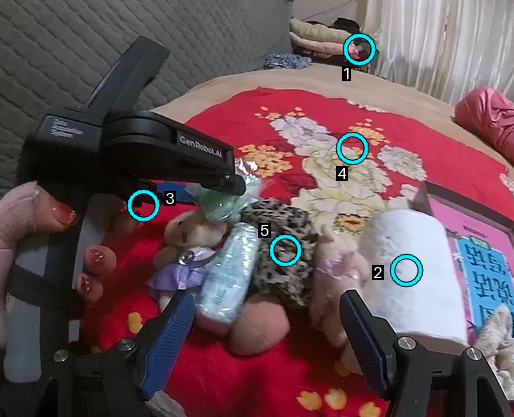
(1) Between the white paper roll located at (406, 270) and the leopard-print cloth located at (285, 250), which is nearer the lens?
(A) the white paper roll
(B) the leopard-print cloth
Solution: A
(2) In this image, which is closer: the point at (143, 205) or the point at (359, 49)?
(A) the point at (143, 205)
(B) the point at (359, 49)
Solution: A
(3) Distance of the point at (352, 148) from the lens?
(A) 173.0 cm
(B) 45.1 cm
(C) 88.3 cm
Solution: B
